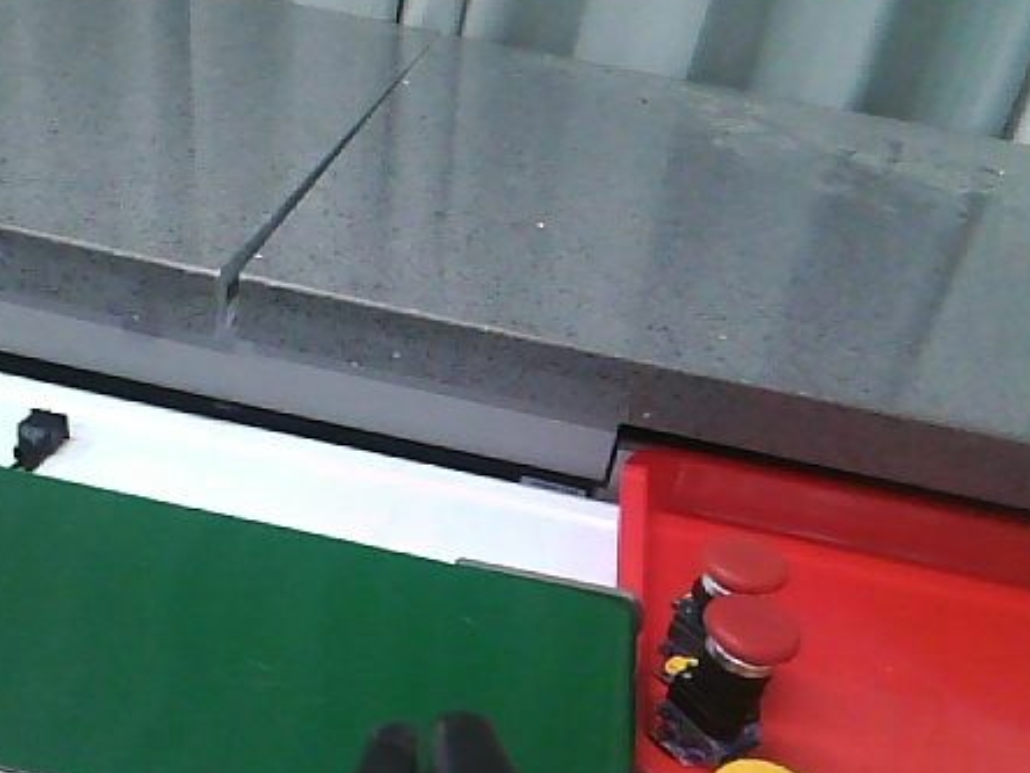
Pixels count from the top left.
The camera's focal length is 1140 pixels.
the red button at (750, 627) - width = 3.5cm
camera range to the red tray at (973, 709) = 53.8cm
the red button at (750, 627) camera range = 44.6cm
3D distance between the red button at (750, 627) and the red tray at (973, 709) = 16.7cm
